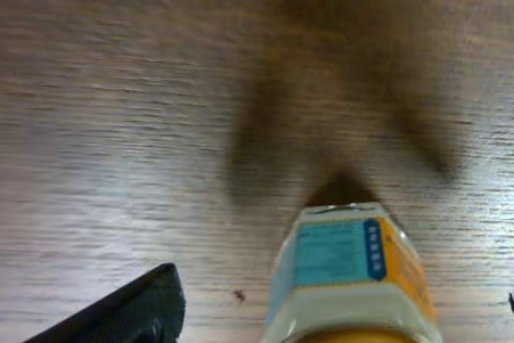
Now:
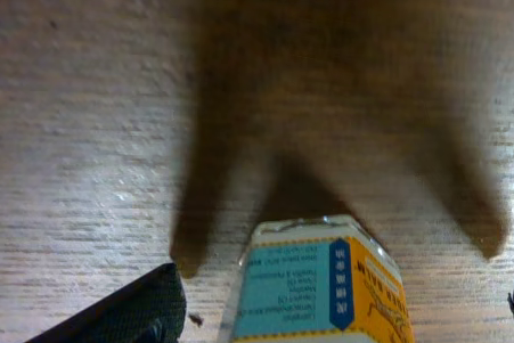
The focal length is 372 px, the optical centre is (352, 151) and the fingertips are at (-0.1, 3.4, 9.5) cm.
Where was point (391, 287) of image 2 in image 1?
[412, 261]
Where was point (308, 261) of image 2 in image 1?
[346, 234]
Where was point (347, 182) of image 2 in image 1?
[376, 174]
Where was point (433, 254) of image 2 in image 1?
[445, 239]
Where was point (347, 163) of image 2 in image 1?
[377, 157]
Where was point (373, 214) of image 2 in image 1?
[396, 202]
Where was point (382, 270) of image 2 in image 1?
[405, 248]
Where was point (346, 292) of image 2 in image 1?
[380, 255]
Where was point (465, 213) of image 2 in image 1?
[473, 203]
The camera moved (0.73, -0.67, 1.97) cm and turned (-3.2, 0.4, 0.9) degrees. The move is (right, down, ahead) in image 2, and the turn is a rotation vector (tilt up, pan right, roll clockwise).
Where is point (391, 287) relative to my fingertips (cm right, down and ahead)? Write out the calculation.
Match in image 1: (412, 261)
Lens distortion: small
Without the rotation = (412, 261) rotated by (3.2, -0.4, -0.9) degrees = (410, 238)
Parallax in y = 238 - 287 = -49 px
Pixels from centre = 238 - 151 = 87 px
Depth = (focal length × move down - pixels from centre × move ahead) / parallax = (372 × (-0.67) - 87 × 1.97) / (-49) = (-249.24 - 171.39) / (-49) = -420.63 / (-49) = 8.6 cm
Right of the camera = (x - centre x) × depth / focal length = (391 - 352) × 8.6 / 372 = 0.9 cm
Down from the camera = (y - centre y) × depth / focal length = (287 - 151) × 8.6 / 372 = 3.1 cm
From the fingertips = (right, down, depth) - fingertips = (0.9, 3.1, 8.6) - (-0.1, 3.4, 9.5) = (1.0, -0.3, -0.9) cm
Between the fingers? yes
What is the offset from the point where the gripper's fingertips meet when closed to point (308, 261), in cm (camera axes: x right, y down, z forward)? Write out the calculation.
Match in image 1: (346, 234)
Lens distortion: small
Without the rotation = (346, 234) rotated by (3.2, -0.4, -0.9) degrees = (345, 213)
Parallax in y = 213 - 261 = -48 px
Pixels from centre = 213 - 151 = 62 px
Depth = (focal length × move down - pixels from centre × move ahead) / parallax = (372 × (-0.67) - 62 × 1.97) / (-48) = (-249.24 - 122.14) / (-48) = -371.38 / (-48) = 7.7 cm
Right of the camera = (x - centre x) × depth / focal length = (308 - 352) × 7.7 / 372 = -0.9 cm
Down from the camera = (y - centre y) × depth / focal length = (261 - 151) × 7.7 / 372 = 2.3 cm
From the fingertips = (right, down, depth) - fingertips = (-0.9, 2.3, 7.7) - (-0.1, 3.4, 9.5) = (-0.8, -1.1, -1.8) cm
Between the fingers? maybe
